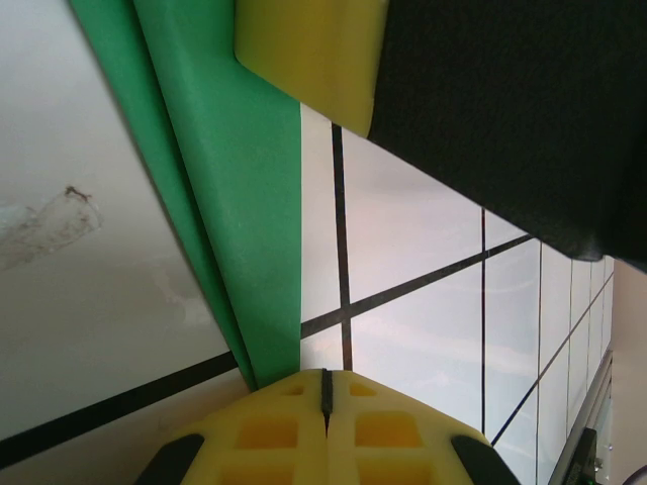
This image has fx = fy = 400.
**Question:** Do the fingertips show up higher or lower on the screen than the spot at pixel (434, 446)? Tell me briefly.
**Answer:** The fingertips are higher in the shot.

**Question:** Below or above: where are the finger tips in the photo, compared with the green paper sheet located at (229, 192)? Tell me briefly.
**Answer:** The finger tips appear below the green paper sheet located at (229, 192) in the photo.

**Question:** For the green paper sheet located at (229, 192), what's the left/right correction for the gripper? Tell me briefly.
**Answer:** About 1.9 cm left, I think.

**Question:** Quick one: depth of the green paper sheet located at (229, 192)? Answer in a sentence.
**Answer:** I'd estimate 7.6 cm.

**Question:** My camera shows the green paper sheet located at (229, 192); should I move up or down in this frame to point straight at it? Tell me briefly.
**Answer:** Up, in its own frame.

